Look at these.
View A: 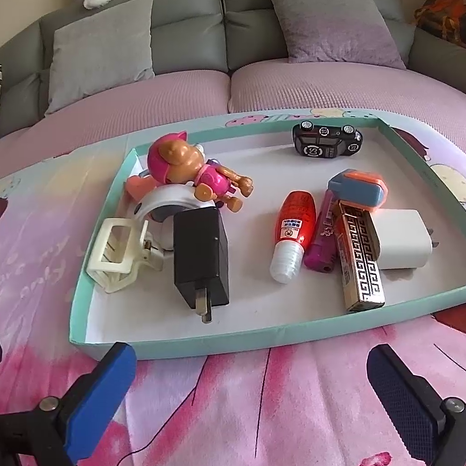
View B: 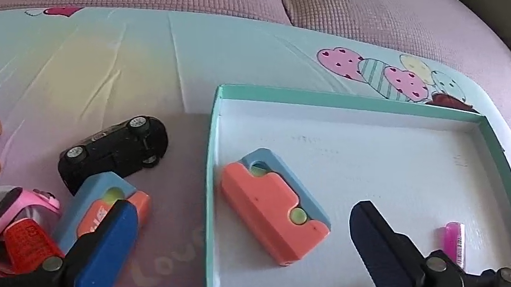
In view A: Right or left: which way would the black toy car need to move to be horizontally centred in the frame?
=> left
